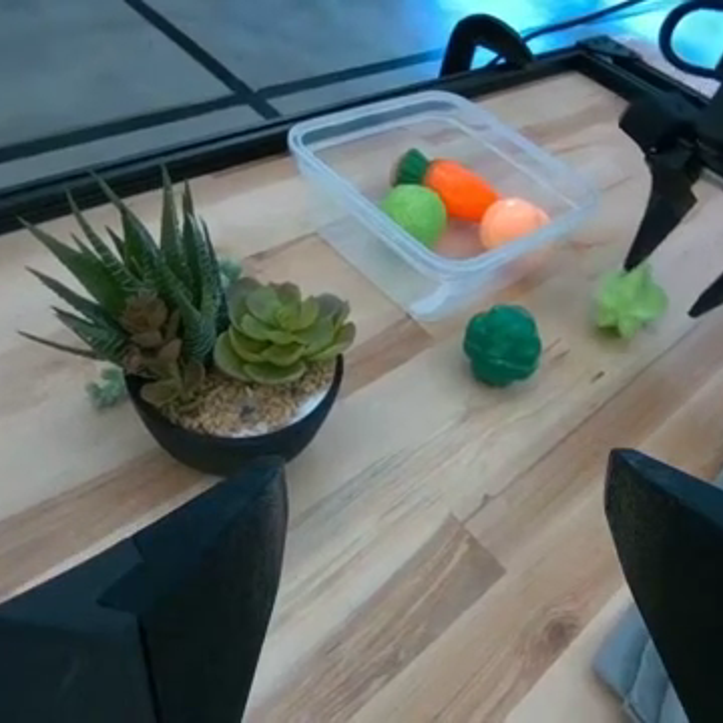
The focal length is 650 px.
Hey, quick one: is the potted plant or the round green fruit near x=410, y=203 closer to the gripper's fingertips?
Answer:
The potted plant
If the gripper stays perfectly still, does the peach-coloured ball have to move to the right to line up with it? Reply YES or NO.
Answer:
NO
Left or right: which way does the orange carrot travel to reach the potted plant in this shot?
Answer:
Left
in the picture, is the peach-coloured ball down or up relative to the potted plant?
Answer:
Up
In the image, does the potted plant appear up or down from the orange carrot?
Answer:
Down
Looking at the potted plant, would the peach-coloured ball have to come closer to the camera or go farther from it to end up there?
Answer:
Closer
